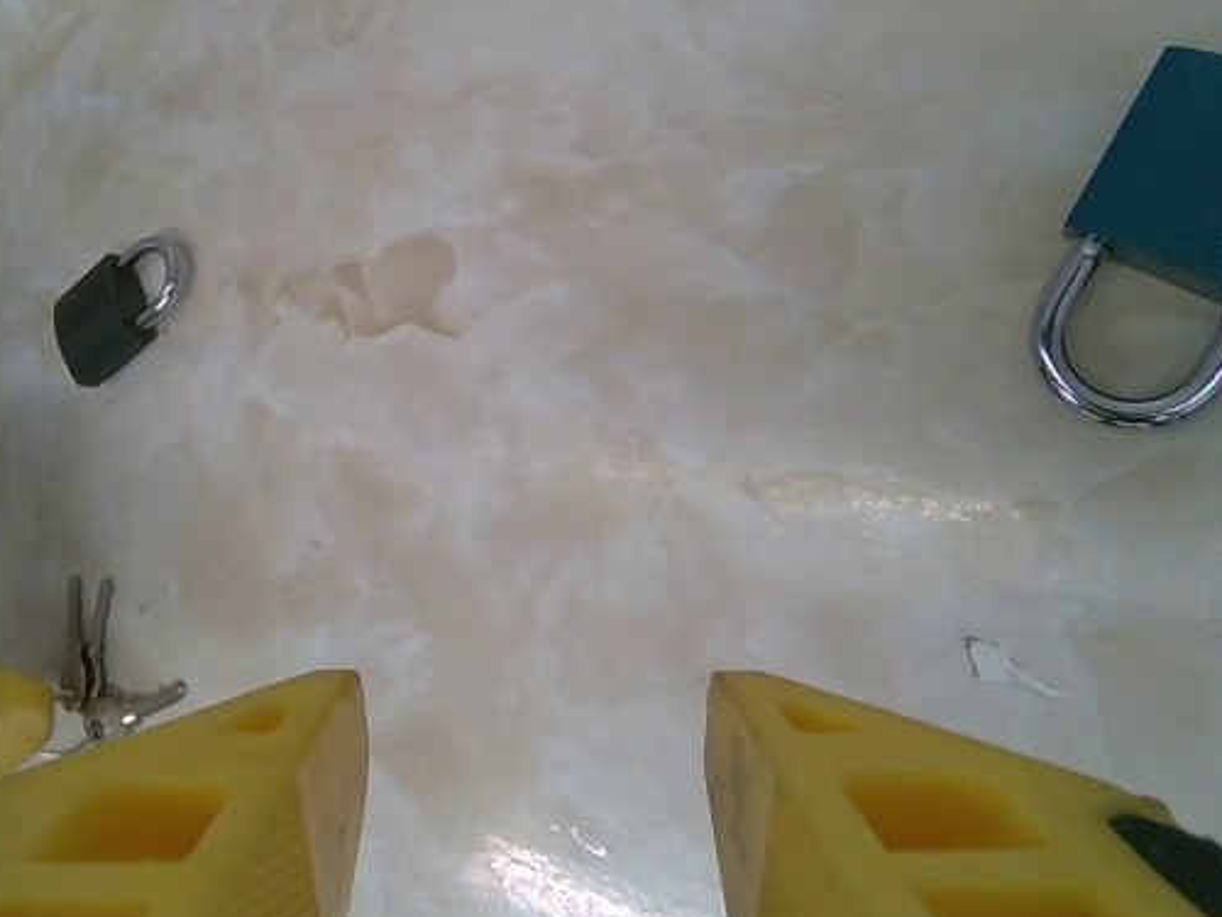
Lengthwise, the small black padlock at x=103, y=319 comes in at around 5 cm.
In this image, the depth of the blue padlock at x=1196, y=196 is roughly 16 cm.
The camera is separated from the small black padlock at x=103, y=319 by 29 cm.
